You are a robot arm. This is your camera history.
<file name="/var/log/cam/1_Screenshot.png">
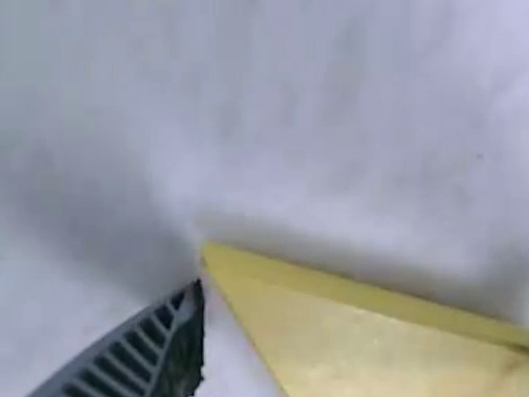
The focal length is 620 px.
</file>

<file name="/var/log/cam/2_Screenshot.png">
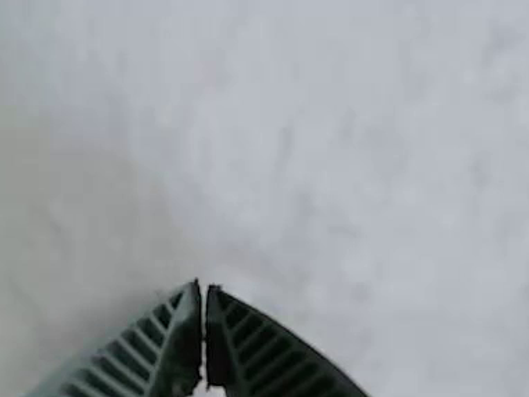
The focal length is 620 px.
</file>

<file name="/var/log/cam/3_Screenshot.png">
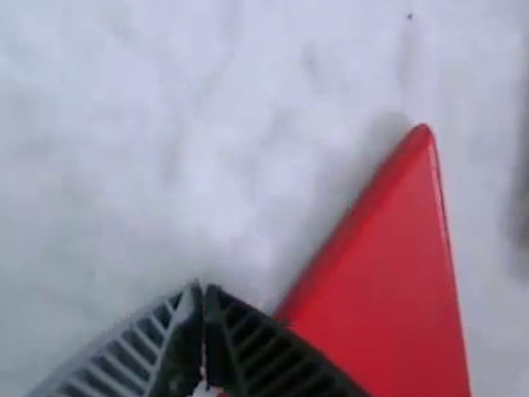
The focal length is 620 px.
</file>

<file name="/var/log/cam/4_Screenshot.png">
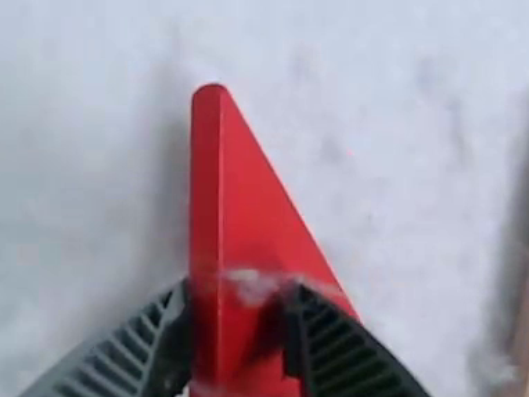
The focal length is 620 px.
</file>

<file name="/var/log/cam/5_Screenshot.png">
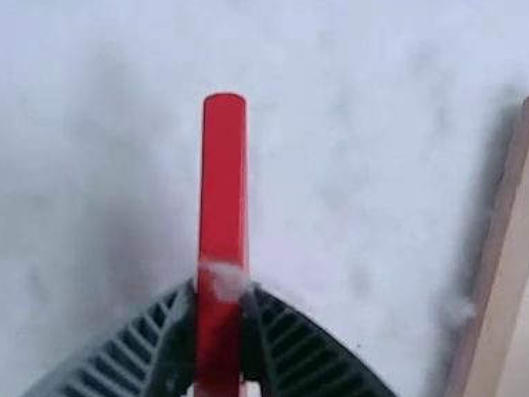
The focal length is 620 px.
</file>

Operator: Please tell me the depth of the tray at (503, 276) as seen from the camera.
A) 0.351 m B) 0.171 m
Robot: B
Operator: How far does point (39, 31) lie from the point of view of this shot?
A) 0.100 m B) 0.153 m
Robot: B
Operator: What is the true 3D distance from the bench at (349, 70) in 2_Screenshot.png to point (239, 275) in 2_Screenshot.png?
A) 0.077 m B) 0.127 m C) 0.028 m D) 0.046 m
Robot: D
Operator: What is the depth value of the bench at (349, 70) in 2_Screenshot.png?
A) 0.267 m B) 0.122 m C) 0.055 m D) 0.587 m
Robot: B
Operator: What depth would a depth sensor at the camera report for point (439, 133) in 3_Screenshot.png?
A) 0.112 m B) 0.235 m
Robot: A
